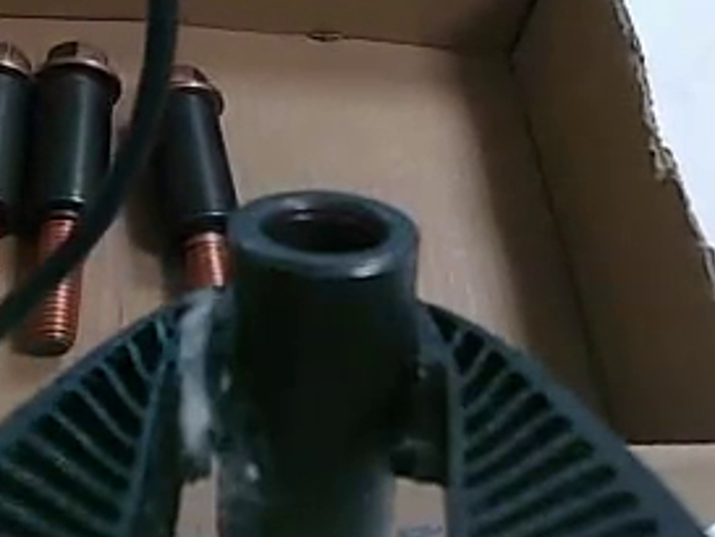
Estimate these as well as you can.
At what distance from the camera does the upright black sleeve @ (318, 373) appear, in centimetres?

12.1 centimetres

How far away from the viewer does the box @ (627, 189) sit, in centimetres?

27.8 centimetres

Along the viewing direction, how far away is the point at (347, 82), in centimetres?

31.6 centimetres

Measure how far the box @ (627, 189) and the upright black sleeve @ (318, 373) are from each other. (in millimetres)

173 millimetres

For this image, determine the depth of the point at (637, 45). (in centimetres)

28.0 centimetres

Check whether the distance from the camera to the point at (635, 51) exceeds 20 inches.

nope

